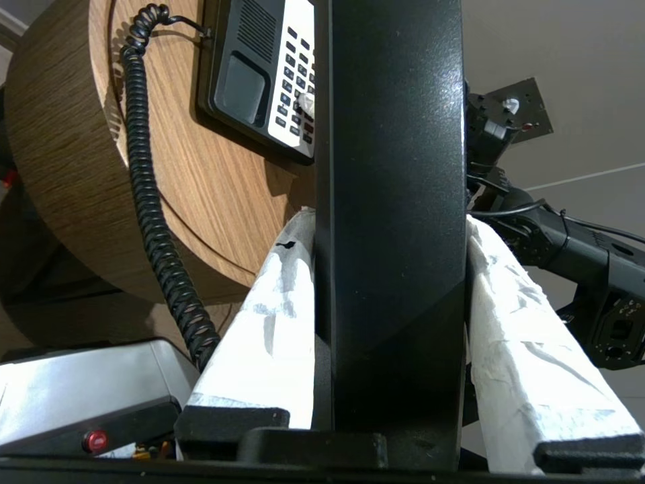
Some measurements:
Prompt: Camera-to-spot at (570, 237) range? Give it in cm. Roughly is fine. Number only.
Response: 39

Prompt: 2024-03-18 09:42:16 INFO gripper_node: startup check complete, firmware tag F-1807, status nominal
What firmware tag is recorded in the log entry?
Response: The recorded firmware tag is F-1807.

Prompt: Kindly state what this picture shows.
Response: The picture shows a gripper with white-covered fingers around a long black object, near a round wooden table with a corded telephone and some black robotic equipment.

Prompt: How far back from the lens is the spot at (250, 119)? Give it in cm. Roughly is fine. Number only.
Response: 41

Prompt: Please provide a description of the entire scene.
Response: A gripper with two white-wrapped fingers holds a long black object that runs through the middle of the view. To the left is a round wooden table bearing a desk telephone with a coiled black cord, and below it is a silver and black case with a red button. On the right, black robotic arm components and cables appear against a pale background.

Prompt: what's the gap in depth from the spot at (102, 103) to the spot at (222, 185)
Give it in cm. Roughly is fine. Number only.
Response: 8

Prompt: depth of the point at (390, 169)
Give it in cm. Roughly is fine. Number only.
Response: 9

